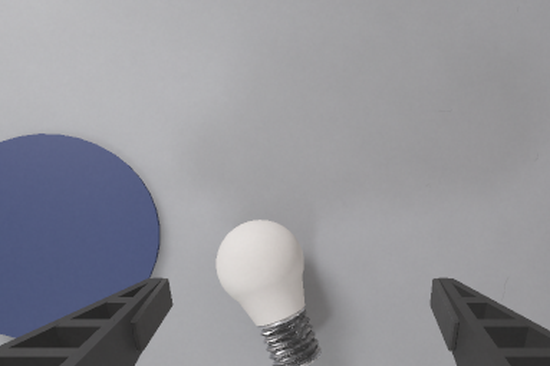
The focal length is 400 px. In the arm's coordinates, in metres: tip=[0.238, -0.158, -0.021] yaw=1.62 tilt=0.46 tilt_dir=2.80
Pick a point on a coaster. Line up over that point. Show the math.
Coaster: pixel (40, 231)
Spot straight below the gripper: (289, 279)
Offset right in the picture: about -0.119 m
Offset up in the picture: about 0.022 m
Picture right, in the arm's axes = (cos(yaw), sin(yaw)) = (cos(1.62), sin(1.62)) = (-0.049, 0.999)
Picture up, in the arm's axes = (-sin(yaw), cos(yaw)) = (-0.999, -0.049)
Move = offset right * picture right + offset up * picture up = -0.119 * (-0.049, 0.999) + 0.022 * (-0.999, -0.049) = (-0.016, -0.120) m
Goal = tip + move = (0.238, -0.158) + (-0.016, -0.120) = (0.222, -0.278) m
Length of the move = sqrt((-0.016)^2 + (-0.120)^2) = 0.121 m
Lined up already (within 0.02 m)? 0.121 >= 0.02, so no
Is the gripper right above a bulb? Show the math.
Bulb: pixel (270, 290)
Spot straight below the gripper: (289, 279)
Offset right in the picture: about -0.009 m
Offset up in the picture: about -0.006 m
Picture right, in the arm's axes = (cos(yaw), sin(yaw)) = (cos(1.62), sin(1.62)) = (-0.049, 0.999)
Picture up, in the arm's axes = (-sin(yaw), cos(yaw)) = (-0.999, -0.049)
Move = offset right * picture right + offset up * picture up = -0.009 * (-0.049, 0.999) + (-0.006) * (-0.999, -0.049) = (0.006, -0.009) m
Goal = tip + move = (0.238, -0.158) + (0.006, -0.009) = (0.244, -0.167) m
Length of the move = sqrt(0.006^2 + (-0.009)^2) = 0.011 m
Lined up (within 0.02 m)? 0.011 < 0.02, so yes
